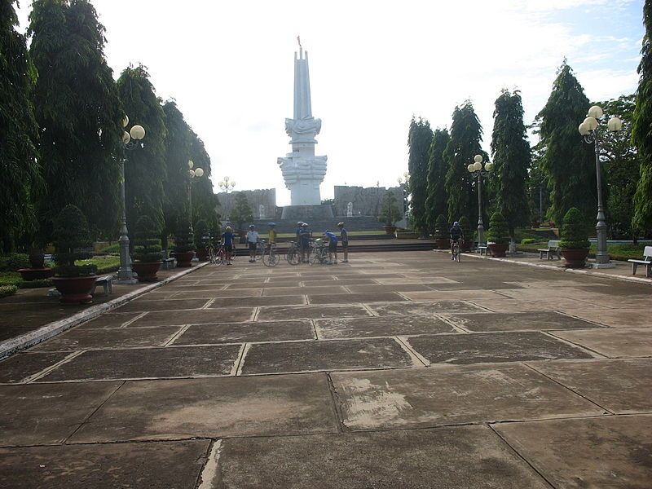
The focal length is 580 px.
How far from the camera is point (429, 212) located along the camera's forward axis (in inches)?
1462

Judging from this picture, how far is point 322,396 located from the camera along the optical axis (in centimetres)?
484

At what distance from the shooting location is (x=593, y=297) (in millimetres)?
10859

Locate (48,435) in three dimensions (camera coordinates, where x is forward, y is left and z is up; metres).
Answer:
(4.07, 1.95, -1.34)

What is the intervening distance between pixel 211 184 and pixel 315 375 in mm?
27867

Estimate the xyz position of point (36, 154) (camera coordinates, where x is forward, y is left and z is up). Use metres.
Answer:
(8.58, 4.29, 1.33)

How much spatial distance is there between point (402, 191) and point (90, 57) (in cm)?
5423

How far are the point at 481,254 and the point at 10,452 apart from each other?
81.4ft

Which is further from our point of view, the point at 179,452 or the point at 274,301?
the point at 274,301

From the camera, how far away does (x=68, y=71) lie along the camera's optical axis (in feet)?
43.8

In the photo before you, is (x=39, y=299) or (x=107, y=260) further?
(x=107, y=260)

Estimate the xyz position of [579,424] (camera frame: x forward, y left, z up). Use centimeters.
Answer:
(401, -175, -125)

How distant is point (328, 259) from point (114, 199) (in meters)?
12.1

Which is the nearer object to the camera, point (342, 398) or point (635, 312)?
point (342, 398)

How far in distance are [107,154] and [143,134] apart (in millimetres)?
2017

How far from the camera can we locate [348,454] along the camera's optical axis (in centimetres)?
358

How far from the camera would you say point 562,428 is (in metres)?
3.95

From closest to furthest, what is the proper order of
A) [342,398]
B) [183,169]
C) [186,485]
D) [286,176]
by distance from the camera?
1. [186,485]
2. [342,398]
3. [183,169]
4. [286,176]

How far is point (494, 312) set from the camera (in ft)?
30.3

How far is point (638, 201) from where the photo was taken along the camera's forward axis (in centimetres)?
1503

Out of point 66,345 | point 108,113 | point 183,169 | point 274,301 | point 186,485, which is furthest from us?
point 183,169

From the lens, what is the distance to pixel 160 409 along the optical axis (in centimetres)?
458

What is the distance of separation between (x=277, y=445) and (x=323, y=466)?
46 cm
